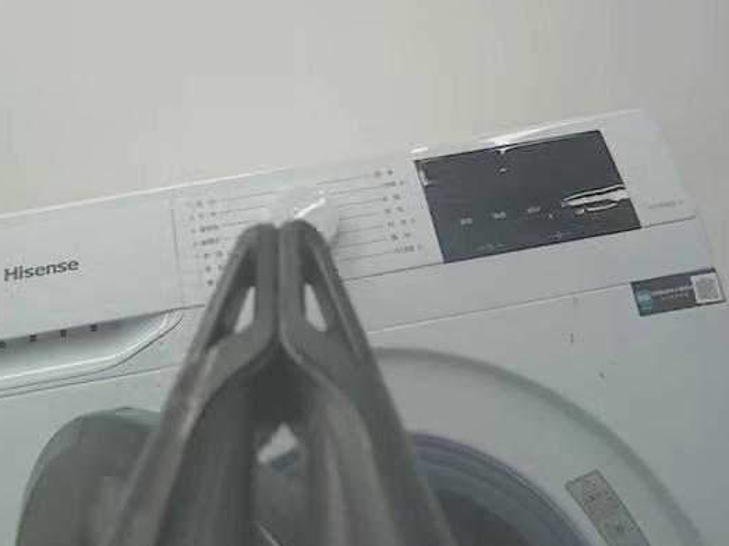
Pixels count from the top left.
Say which is more distant from the camera: pixel x=110, y=322 or pixel x=315, y=32. Answer in a sentence.
Given pixel x=110, y=322 and pixel x=315, y=32, the farther one from the lens is pixel x=315, y=32.
Estimate the distance between the camera and pixel x=403, y=53. A rough figure will do. Answer in a sentence.
Relative to the camera, pixel x=403, y=53 sits at a depth of 116 cm.
distance pixel x=382, y=94 and pixel x=403, y=53
A rough figure will do. Answer in a sentence.
Taking depth into account, pixel x=382, y=94 and pixel x=403, y=53 are 8 cm apart.
Is the separation between pixel x=148, y=81 and the camera under 200 cm? Write 1 for yes and 0 for no.
1
is the camera less than 190 cm away from pixel x=96, y=46
Write 1 for yes and 0 for no.
1
Q: distance between pixel x=110, y=322 and pixel x=541, y=163? A rough figure will do. Answer in a sentence.
The actual distance between pixel x=110, y=322 and pixel x=541, y=163 is close to 35 cm.
